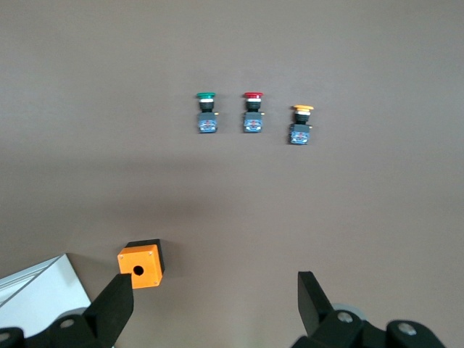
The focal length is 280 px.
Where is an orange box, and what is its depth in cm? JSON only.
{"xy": [141, 259], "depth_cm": 57.2}
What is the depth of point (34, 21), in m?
0.540
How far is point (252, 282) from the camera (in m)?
0.653
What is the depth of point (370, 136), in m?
0.595
